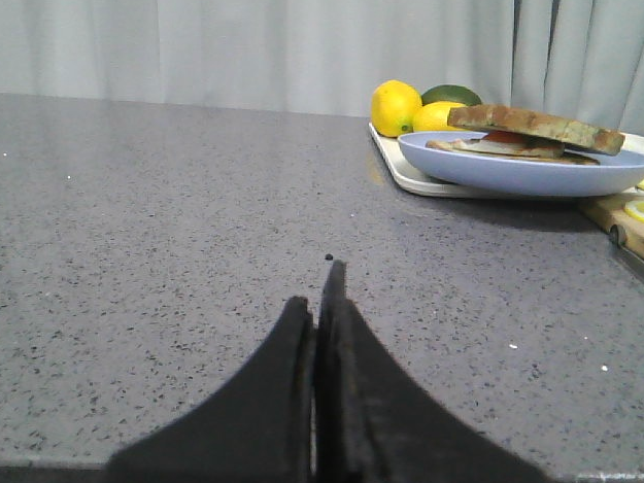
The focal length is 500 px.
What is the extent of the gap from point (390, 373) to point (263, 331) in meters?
0.187

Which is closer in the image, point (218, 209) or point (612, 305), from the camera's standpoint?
point (612, 305)

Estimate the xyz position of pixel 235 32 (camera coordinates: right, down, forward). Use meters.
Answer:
(-0.124, -0.299, 0.713)

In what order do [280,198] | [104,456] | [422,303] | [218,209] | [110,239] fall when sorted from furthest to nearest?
1. [280,198]
2. [218,209]
3. [110,239]
4. [422,303]
5. [104,456]

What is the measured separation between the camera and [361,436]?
0.069 m

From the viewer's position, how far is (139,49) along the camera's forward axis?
0.720m

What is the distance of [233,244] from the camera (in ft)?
1.161

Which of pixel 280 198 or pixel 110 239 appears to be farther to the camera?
pixel 280 198

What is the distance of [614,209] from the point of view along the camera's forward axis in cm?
41.2

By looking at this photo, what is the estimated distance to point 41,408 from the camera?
211 mm

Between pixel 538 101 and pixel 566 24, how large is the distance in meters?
0.111

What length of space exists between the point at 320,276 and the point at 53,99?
619 mm

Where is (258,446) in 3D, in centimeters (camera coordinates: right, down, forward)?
(-0.8, 2.5, 6.2)

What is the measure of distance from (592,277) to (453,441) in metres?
0.319

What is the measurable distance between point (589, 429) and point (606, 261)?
182mm

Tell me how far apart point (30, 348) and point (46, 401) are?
41 millimetres

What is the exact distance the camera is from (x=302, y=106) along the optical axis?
765mm

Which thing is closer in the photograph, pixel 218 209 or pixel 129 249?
pixel 129 249

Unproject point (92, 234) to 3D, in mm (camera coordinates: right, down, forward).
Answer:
(-160, -5, 356)

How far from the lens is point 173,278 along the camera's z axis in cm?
30.8

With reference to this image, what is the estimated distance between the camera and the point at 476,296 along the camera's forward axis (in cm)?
31.1

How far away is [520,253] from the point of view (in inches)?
14.45

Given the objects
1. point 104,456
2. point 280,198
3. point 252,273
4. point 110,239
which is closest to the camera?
point 104,456
